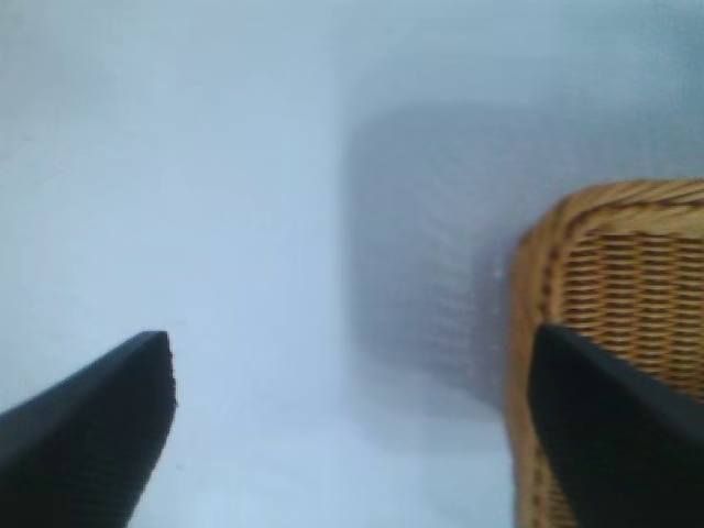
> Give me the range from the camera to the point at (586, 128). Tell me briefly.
The point at (586, 128) has a depth from the camera of 0.295m.
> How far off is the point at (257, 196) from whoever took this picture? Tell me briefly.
The point at (257, 196) appears at a camera distance of 0.284m.
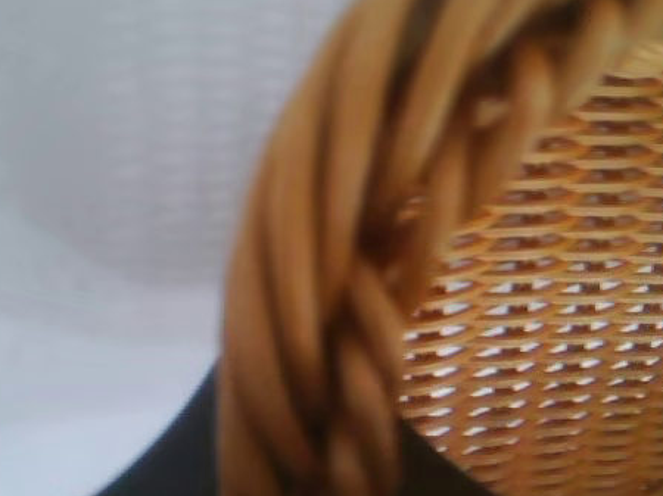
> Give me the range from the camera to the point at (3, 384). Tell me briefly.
The point at (3, 384) has a depth from the camera of 0.193m.
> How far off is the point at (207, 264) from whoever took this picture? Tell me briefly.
The point at (207, 264) appears at a camera distance of 0.203m.
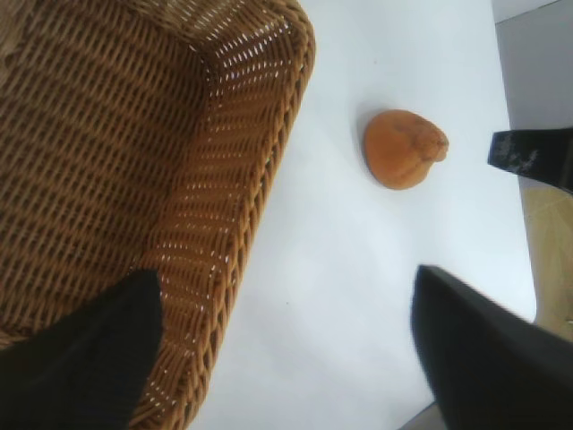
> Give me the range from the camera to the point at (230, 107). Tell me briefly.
The point at (230, 107) has a depth from the camera of 0.333m.
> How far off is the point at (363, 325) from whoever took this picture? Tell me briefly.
The point at (363, 325) appears at a camera distance of 0.475m.
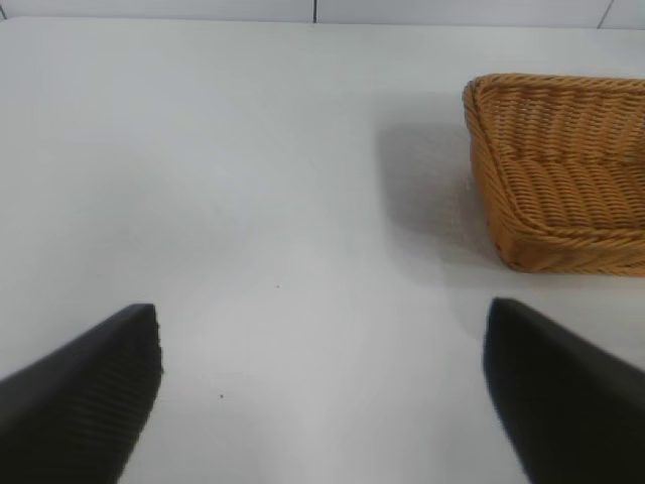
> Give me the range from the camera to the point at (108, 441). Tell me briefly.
The point at (108, 441) has a depth from the camera of 0.097m.
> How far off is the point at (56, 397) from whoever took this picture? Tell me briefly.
The point at (56, 397) appears at a camera distance of 0.079m.
